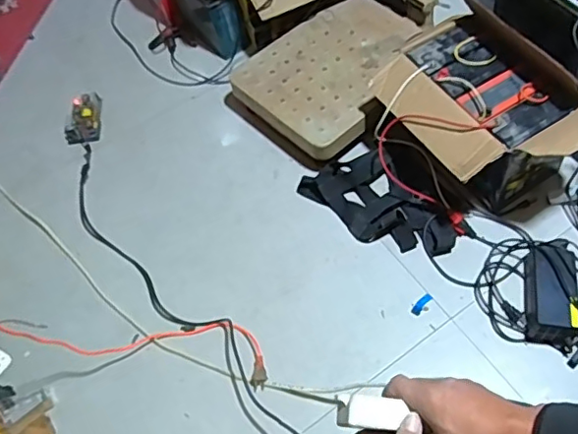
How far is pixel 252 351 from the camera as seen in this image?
102.9 centimetres

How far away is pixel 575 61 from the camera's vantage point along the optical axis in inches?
38.68

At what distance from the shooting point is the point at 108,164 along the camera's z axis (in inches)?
51.47

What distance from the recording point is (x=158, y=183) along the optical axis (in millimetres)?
1261

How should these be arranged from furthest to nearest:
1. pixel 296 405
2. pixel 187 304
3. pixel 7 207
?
pixel 7 207 → pixel 187 304 → pixel 296 405

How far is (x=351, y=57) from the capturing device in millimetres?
1269

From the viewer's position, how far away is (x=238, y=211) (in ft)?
3.935

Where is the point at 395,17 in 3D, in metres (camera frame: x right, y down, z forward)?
(0.255, -0.470, 1.338)

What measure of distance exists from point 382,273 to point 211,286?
325 millimetres

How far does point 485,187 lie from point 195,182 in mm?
602

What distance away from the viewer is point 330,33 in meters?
1.316

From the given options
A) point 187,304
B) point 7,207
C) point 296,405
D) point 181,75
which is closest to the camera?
point 296,405

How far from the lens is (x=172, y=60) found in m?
1.462

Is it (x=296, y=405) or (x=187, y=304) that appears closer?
(x=296, y=405)

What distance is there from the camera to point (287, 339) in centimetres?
104.1

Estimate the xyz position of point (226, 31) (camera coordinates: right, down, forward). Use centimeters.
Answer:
(-13.6, -43.1, 138.5)

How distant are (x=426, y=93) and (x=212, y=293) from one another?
550mm

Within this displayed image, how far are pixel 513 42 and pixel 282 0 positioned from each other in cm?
52.2

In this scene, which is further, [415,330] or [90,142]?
[90,142]

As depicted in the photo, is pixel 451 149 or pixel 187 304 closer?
pixel 451 149

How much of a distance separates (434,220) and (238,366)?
18.21 inches

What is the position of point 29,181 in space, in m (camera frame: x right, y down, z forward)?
(-0.530, -0.072, 1.305)

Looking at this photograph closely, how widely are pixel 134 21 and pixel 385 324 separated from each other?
1.032 m
